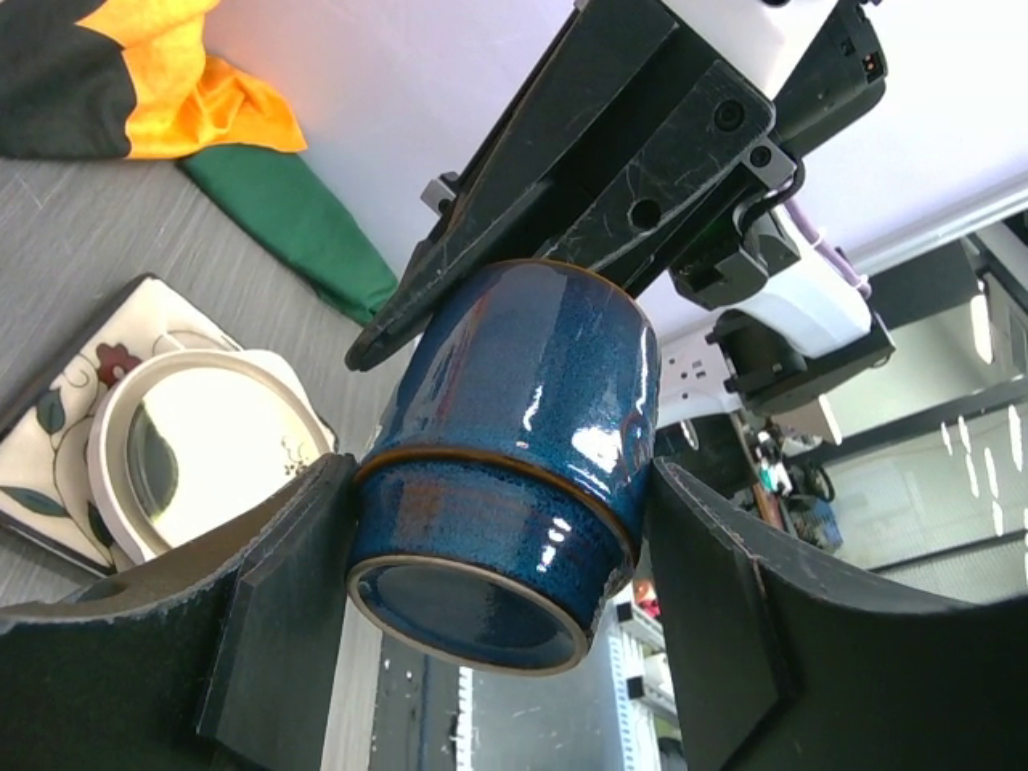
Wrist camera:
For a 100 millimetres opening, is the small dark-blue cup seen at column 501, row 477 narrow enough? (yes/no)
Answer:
yes
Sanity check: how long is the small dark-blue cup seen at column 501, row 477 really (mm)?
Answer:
92 millimetres
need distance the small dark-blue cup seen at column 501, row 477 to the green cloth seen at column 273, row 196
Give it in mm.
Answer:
604 millimetres
